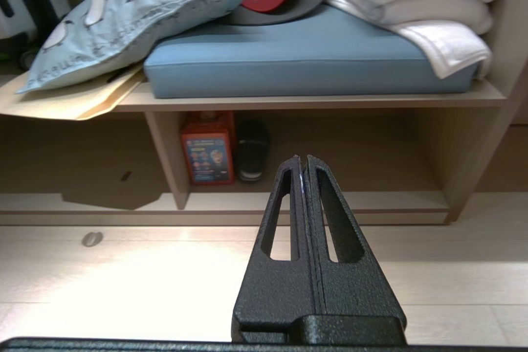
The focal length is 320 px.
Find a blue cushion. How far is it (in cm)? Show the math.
Location: (324, 54)
Edges: (151, 53), (418, 48)
Span in the image = √((418 - 151)² + (53 - 48)²) = 267 px
True span ≈ 56.8 cm
Distance from the camera = focal length × true span / span in the image = 320 × 56.8 / 267 = 68.1 cm
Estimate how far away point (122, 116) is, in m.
1.28
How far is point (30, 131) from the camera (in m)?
1.24
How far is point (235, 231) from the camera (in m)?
0.96
